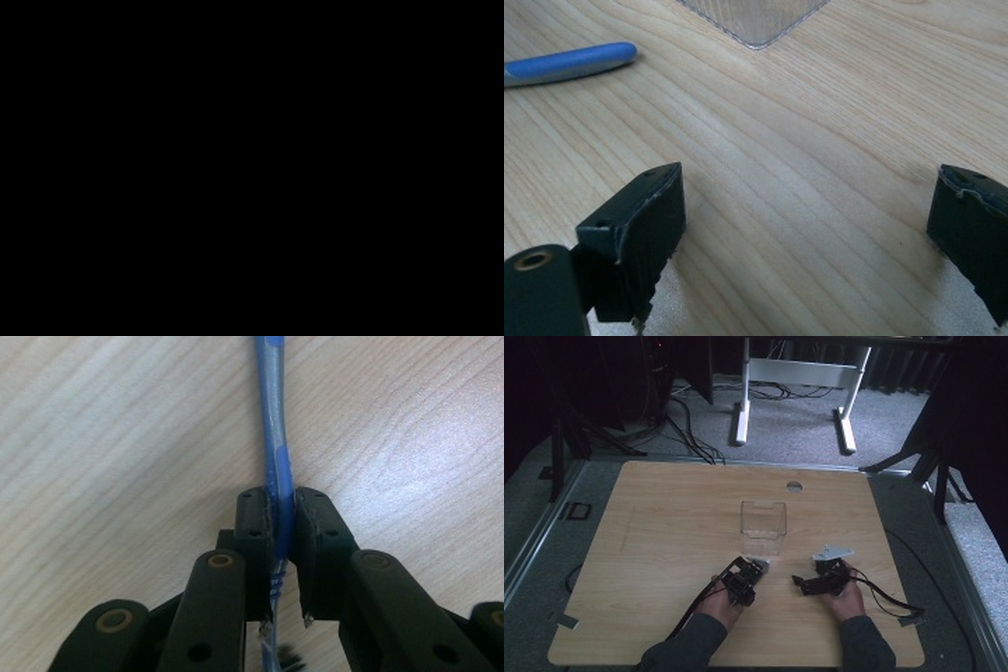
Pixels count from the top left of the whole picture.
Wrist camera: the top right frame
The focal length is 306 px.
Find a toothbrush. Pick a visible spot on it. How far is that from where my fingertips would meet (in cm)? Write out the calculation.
Where the fingertips would meet: pixel (800, 185), depth ≈ 11.2 cm
Toothbrush: pixel (564, 63), depth ≈ 12.4 cm
Ahead = object depth − fingertip depth = 12.4 − 11.2 = 1.2 cm
Right of the fingertips ≈ -9.6 cm
Down from the fingertips ≈ -4.9 cm
Total distance = √(ahead² + right² + down²) = √(1.2² + (-9.6)² + (-4.9)²) = 10.8 cm
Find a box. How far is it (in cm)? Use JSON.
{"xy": [756, 21], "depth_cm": 12.5}
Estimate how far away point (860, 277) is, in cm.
9.3
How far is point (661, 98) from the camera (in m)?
0.126
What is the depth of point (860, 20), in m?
0.148
